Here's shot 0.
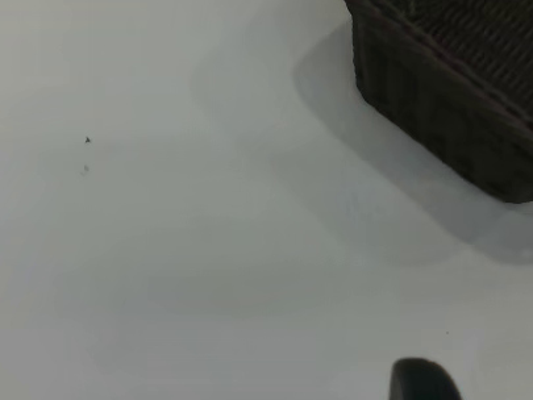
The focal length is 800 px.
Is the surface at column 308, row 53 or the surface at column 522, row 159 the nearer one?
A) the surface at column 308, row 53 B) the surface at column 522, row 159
B
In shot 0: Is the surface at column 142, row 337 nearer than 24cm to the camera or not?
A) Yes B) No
B
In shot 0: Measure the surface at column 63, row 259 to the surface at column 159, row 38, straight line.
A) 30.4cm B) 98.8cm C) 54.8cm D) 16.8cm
D
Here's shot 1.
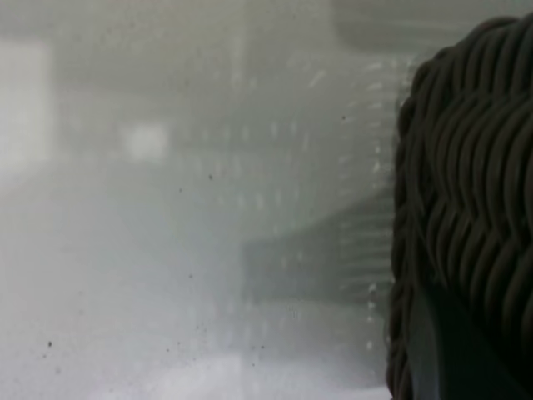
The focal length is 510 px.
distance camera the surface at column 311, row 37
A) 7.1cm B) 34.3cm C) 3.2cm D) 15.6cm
D
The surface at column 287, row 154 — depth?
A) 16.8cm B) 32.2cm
A
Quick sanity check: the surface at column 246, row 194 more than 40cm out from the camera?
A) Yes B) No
B
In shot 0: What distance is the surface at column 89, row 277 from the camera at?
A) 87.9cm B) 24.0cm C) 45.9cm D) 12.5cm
C
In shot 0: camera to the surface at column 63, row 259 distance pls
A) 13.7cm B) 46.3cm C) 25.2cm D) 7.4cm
B
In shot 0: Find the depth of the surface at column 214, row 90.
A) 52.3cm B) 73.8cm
A
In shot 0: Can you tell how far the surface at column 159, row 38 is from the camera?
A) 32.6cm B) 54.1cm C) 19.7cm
B
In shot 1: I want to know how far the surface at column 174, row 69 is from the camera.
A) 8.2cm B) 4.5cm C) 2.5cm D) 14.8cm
D
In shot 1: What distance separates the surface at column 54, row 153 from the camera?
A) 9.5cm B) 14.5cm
B
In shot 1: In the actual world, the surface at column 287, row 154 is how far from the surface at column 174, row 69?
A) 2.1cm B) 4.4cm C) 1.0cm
B
